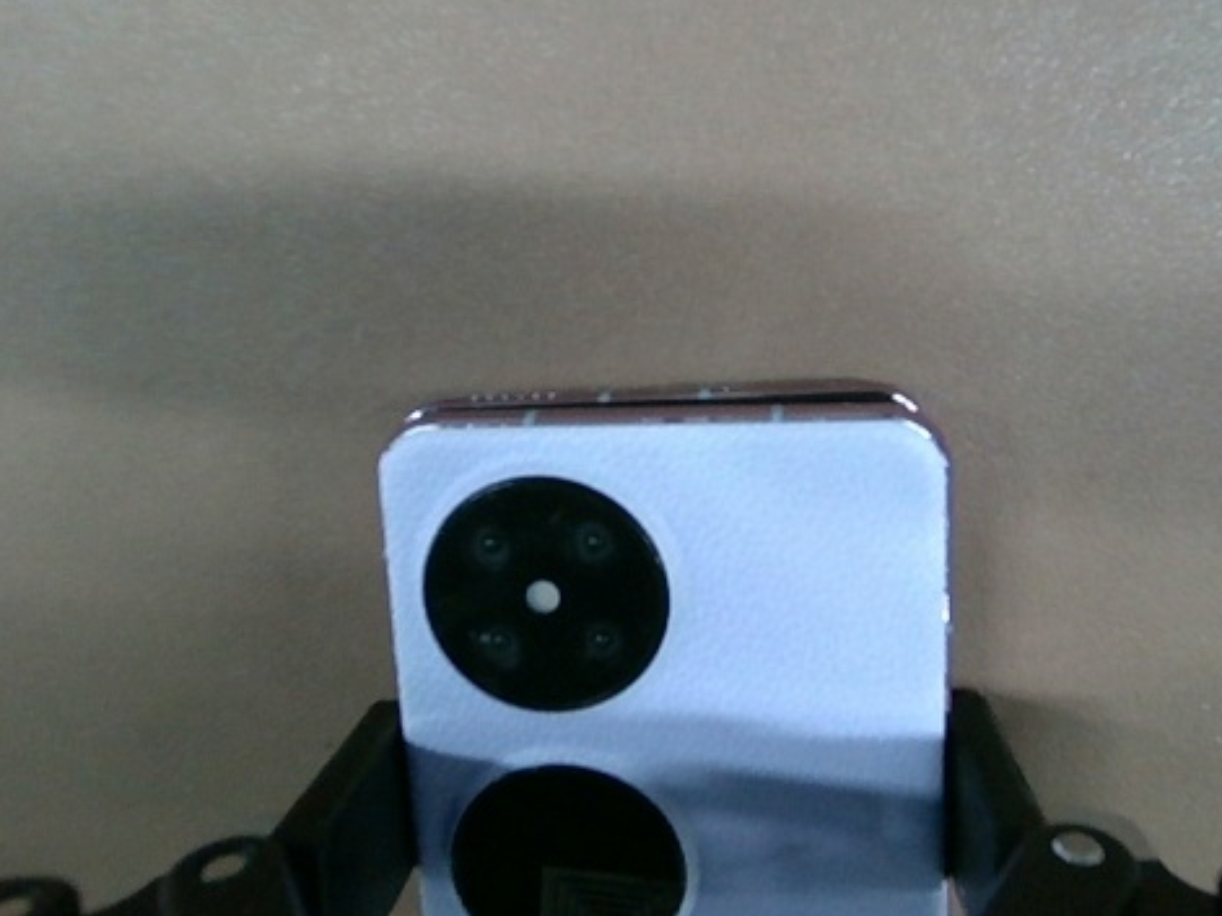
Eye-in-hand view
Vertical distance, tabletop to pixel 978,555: 0 centimeters.
